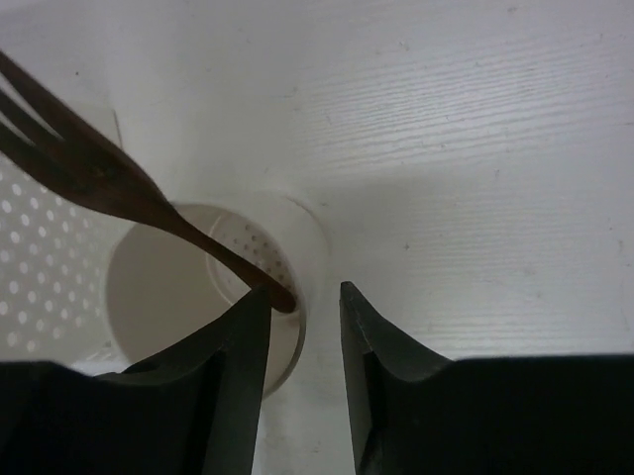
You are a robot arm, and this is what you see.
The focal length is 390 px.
### Need the farther of the spot at (93,120) and the spot at (601,65) from the camera.
Options: the spot at (93,120) | the spot at (601,65)
the spot at (93,120)

### Let me know the depth of the spot at (561,346).
Options: 40.1 cm | 19.5 cm | 9.5 cm | 4.6 cm
19.5 cm

### depth from camera for the spot at (239,98)
Options: 20.1 cm | 37.0 cm
20.1 cm

### From this vantage point, how far off is the spot at (299,238)?
Options: 40.9 cm | 19.9 cm
19.9 cm

### Please determine how far apart the spot at (299,238) and the spot at (426,25) are.
Options: 7.9 cm | 11.7 cm
11.7 cm

### From where this photo was taken, how far away is the spot at (426,25)?
Options: 9.1 cm | 18.0 cm
18.0 cm

### 30 cm — is the spot at (576,101) closer than that to the camera?
Options: Yes | No
Yes

